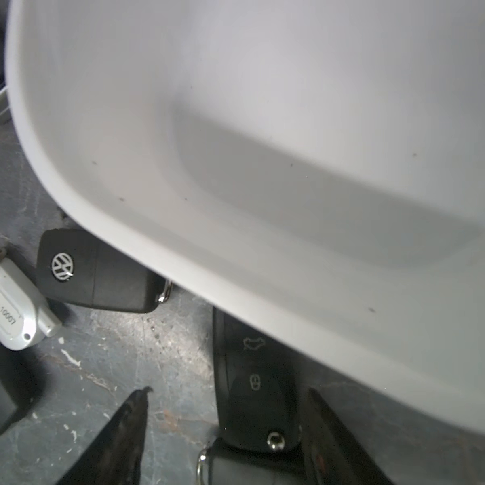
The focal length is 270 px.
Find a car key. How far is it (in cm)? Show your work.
Pixel: (85, 275)
Opposite edges: (37, 258), (171, 286)
Span in the image = sqrt((171 - 37)^2 + (286 - 258)^2) = 137 px
True span: about 6.5 cm
Depth = focal length * true span / span in the image = 270 * 6.5 / 137 = 12.8 cm
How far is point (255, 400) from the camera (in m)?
0.106
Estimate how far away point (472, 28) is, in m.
0.095
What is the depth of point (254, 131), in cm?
11.5
